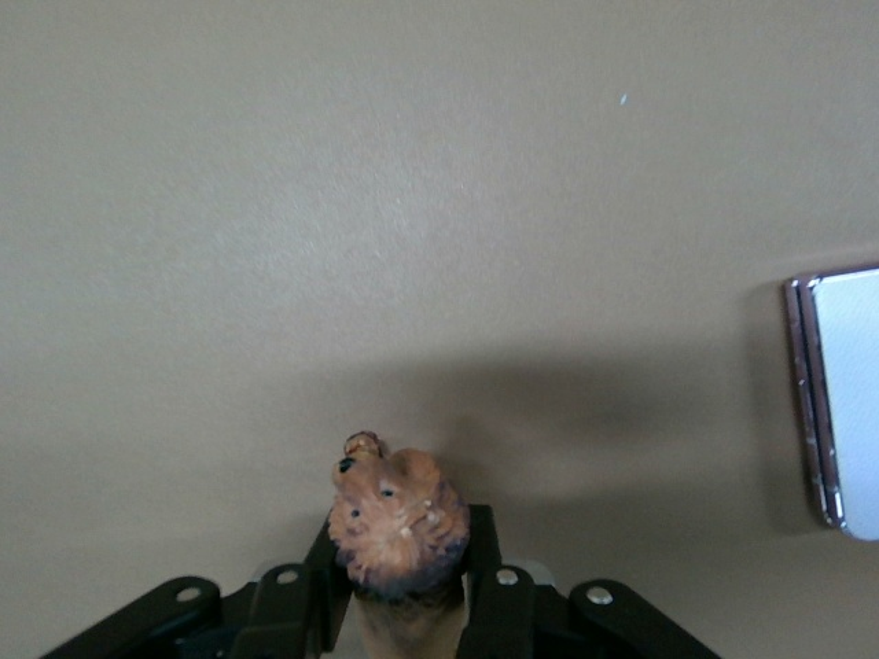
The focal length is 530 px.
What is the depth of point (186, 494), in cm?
18.6
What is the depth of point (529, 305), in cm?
17.8
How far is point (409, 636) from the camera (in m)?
0.129
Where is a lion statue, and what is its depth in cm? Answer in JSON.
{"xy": [400, 527], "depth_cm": 12.3}
